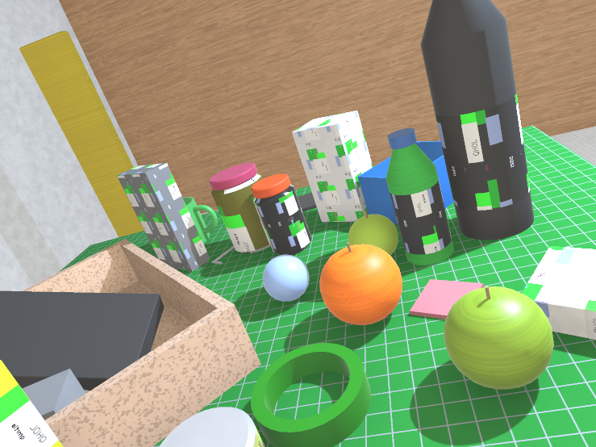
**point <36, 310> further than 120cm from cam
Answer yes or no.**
no

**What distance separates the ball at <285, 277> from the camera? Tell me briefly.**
The depth of the ball at <285, 277> is 53cm.

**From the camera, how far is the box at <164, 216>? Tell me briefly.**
The estimated depth of the box at <164, 216> from the camera is 71cm.

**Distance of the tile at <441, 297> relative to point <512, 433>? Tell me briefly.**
From point <512, 433> to the tile at <441, 297> it is 17cm.

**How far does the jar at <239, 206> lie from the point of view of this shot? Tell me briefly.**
The z-distance from the camera to the jar at <239, 206> is 69cm.

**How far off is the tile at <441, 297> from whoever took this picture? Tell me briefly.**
Measured from the camera, the tile at <441, 297> is 46cm away.

